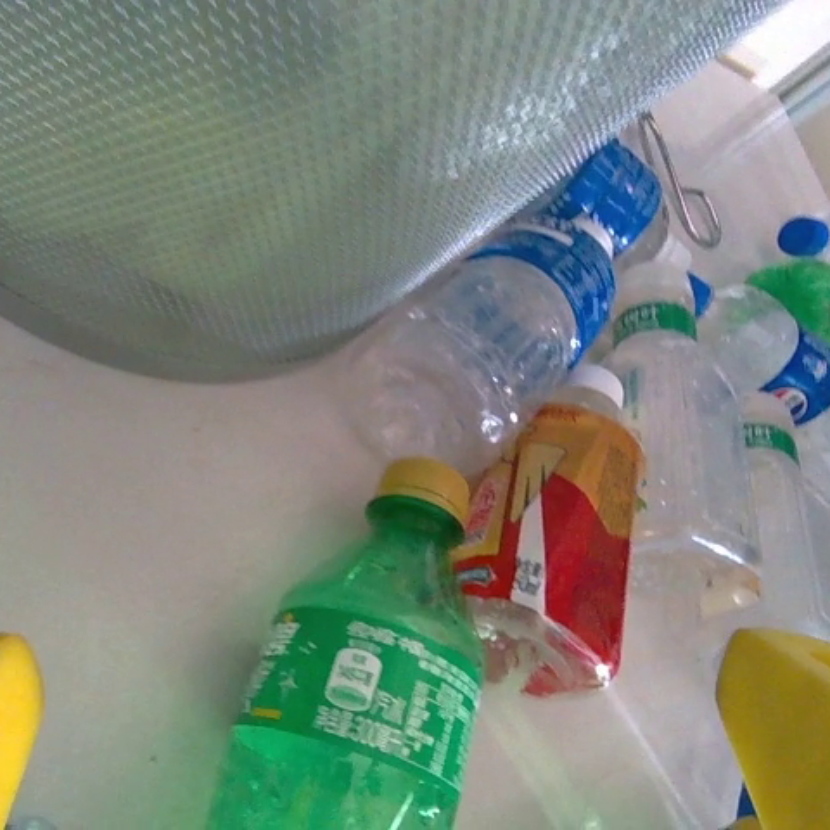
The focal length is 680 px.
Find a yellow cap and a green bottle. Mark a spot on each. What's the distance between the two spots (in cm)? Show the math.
Yellow cap: pixel (424, 479), depth ≈ 20.9 cm
Green bottle: pixel (362, 695), depth ≈ 15.8 cm
Difference in the image plane ≈ 4.9 cm
Depth difference = 20.9 − 15.8 = 5.1 cm
Total distance = √(difference in the image plane² + depth difference²) = √(4.9² + 5.1²) = 7.1 cm
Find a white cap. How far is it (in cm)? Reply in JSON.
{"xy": [590, 376], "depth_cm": 27.8}
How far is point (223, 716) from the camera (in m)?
0.191
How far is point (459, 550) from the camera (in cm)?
20.4
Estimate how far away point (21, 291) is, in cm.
18.8
